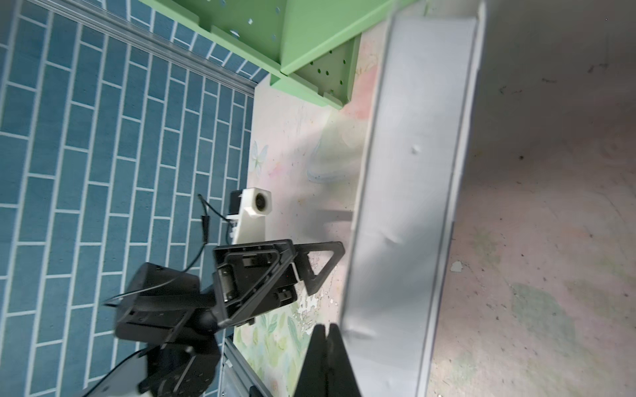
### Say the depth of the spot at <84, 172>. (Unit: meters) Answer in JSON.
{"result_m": 0.487}

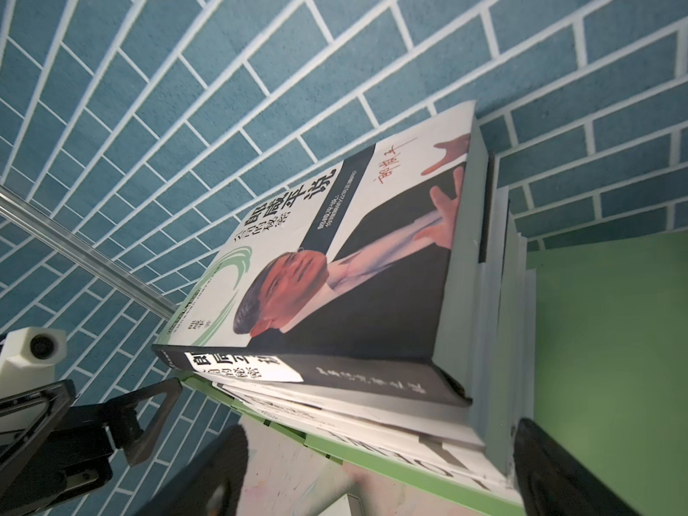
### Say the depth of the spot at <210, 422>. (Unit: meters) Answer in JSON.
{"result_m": 0.818}

